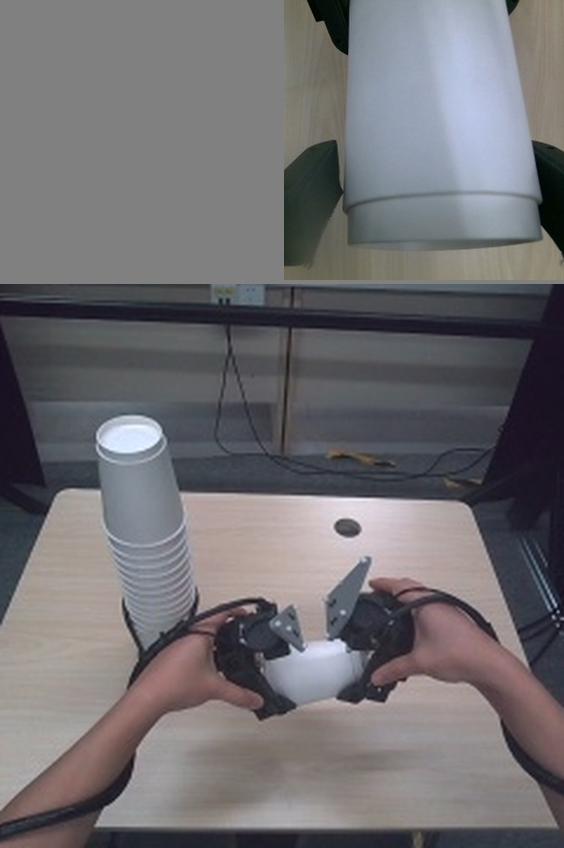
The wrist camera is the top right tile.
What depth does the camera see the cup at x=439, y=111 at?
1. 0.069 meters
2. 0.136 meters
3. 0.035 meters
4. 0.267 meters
1
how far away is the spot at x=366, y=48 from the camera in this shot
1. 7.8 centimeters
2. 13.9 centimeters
1
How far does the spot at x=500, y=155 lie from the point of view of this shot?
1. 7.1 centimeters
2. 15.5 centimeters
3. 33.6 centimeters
1
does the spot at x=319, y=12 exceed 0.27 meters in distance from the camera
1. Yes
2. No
2
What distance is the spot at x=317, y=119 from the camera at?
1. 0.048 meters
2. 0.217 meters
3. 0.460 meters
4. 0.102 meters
2
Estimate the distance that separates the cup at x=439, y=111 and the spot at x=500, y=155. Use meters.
0.021 meters
